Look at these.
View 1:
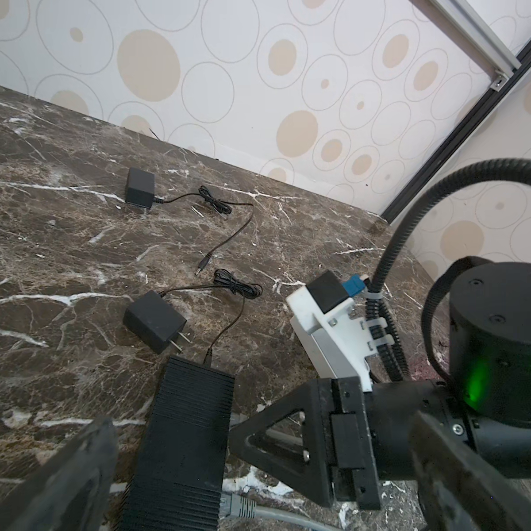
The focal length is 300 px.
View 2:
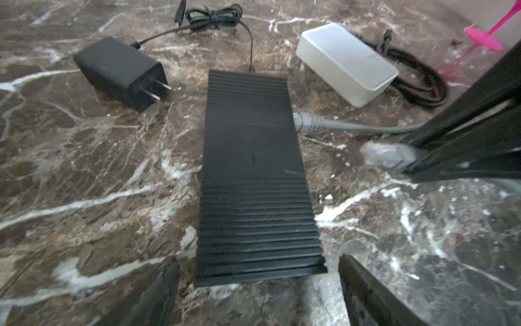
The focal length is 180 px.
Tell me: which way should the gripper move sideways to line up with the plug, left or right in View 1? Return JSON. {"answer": "left"}
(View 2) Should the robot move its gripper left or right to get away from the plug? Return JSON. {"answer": "right"}
